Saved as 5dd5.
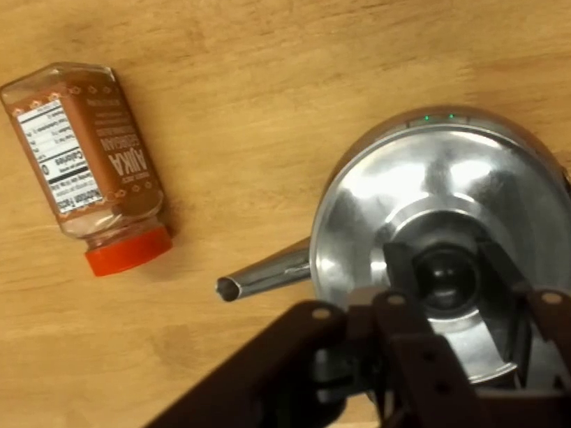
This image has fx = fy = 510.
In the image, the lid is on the right.
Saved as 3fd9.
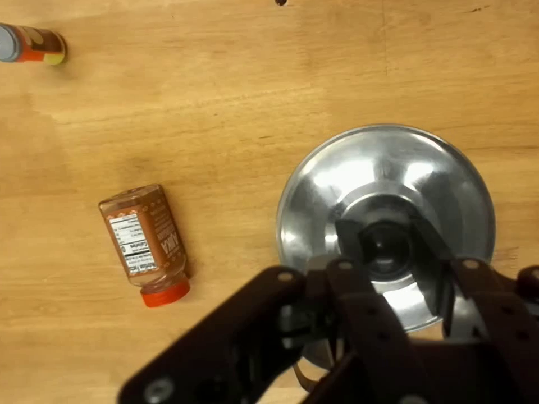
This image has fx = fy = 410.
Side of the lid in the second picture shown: left.
